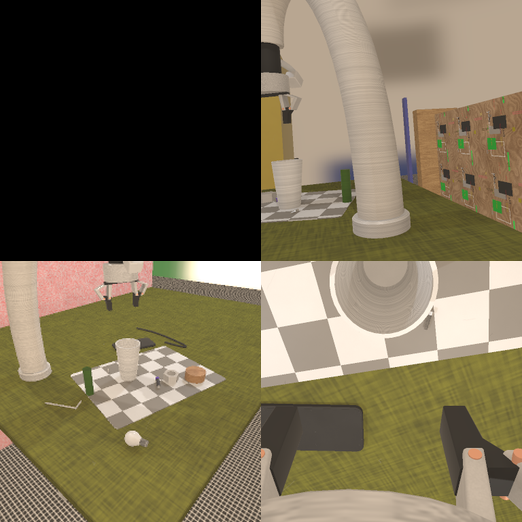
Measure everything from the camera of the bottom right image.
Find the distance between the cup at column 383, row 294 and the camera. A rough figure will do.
0.25 meters.
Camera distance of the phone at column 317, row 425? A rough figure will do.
I'd say 0.35 meters.
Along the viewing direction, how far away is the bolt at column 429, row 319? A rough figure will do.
The camera is 0.28 meters from the bolt at column 429, row 319.
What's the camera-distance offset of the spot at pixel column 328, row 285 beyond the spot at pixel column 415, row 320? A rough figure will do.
0.08 meters, approximately.
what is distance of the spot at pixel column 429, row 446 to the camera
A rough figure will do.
Close to 0.38 meters.
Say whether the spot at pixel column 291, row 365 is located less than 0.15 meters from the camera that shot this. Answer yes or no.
no
